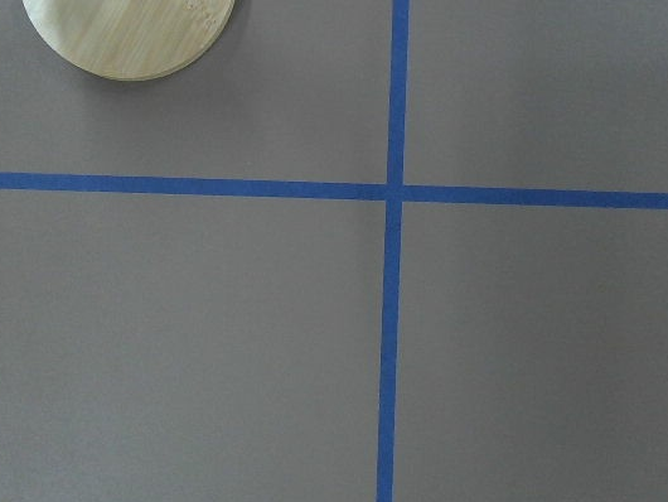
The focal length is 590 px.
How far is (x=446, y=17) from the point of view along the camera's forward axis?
1.161ft

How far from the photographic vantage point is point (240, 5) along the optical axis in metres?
0.350

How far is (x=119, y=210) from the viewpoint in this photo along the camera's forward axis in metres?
0.356

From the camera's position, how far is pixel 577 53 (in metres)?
0.358

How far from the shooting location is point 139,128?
13.91 inches

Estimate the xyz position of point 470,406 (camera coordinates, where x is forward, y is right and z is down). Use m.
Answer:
(0.369, 0.085, 0.097)

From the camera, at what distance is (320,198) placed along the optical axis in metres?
0.359

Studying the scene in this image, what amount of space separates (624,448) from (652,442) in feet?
0.059

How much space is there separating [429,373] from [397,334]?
0.103 feet

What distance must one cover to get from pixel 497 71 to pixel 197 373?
262mm

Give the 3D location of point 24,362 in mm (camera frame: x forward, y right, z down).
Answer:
(360, -191, 69)

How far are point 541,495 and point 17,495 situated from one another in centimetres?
32.8

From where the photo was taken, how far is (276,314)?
36.3 centimetres

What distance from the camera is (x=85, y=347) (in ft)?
1.184

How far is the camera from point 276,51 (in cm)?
35.3

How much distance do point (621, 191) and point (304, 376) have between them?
0.745 feet

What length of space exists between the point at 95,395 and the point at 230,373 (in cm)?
8.4

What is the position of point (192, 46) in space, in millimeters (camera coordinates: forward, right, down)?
(338, -83, -120)
